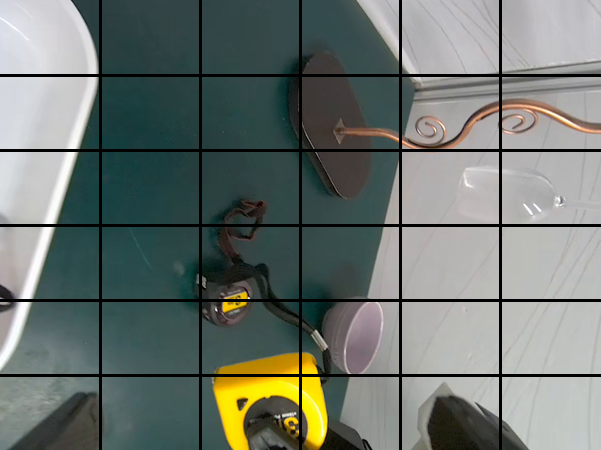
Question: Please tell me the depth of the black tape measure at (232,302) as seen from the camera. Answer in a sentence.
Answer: The camera is separated from the black tape measure at (232,302) by 14.6 inches.

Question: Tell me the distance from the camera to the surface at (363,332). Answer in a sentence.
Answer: The photo places the surface at (363,332) at a depth of 22.7 inches.

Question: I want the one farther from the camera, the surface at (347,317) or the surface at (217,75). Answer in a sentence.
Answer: Measured from the camera, the farther of the surface at (347,317) and the surface at (217,75) is the surface at (347,317).

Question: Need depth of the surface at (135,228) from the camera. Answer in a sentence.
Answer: Measured from the camera, the surface at (135,228) is 12.2 inches away.

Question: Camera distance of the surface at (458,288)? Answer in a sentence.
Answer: In camera coordinates, the surface at (458,288) has a depth of 25.3 inches.

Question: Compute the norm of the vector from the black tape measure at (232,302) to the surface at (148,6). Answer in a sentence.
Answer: Taking depth into account, the black tape measure at (232,302) and the surface at (148,6) are 10.8 inches apart.

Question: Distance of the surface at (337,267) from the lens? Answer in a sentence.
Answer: The range from the camera to the surface at (337,267) is 23.0 inches.

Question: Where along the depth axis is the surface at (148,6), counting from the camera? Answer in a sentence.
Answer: From the viewpoint of this photo, the surface at (148,6) is 11.5 inches away.

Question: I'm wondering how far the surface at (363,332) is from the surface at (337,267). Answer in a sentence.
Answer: The surface at (337,267) and the surface at (363,332) are 4.1 inches apart.

